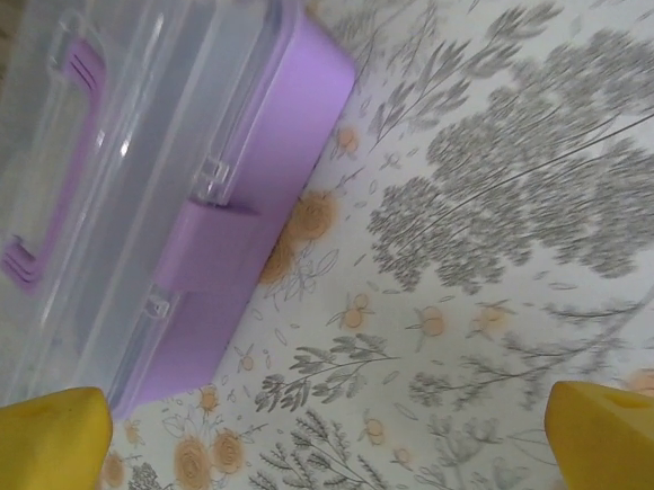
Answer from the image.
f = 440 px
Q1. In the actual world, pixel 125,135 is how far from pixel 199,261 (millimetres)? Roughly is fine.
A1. 70 mm

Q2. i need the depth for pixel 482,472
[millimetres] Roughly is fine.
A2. 208 mm

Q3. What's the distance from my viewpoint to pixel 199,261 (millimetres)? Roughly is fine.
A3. 226 mm

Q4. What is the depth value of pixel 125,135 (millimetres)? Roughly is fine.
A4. 196 mm

